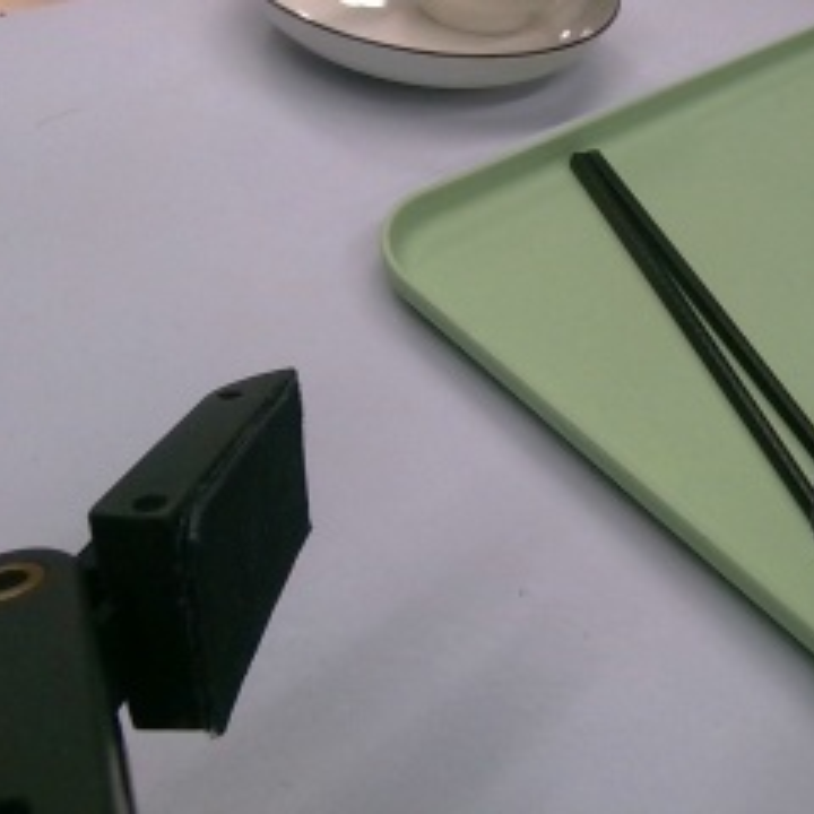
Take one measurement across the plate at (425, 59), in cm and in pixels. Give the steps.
True size ≈ 12.4 cm
Opposite edges: (300, 44), (591, 44)
Size in the image = 591 − 300 = 291 px
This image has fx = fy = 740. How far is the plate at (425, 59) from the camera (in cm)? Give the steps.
Distance = focal length × true size / size in the image = 740 × 12.4 / 291 = 31.5 cm
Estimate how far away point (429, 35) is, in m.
0.348
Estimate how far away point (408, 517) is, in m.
0.191
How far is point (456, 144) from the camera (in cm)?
30.5
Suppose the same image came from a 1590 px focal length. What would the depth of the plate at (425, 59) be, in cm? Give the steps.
Distance = focal length × true size / size in the image = 1590 × 12.4 / 291 = 67.8 cm
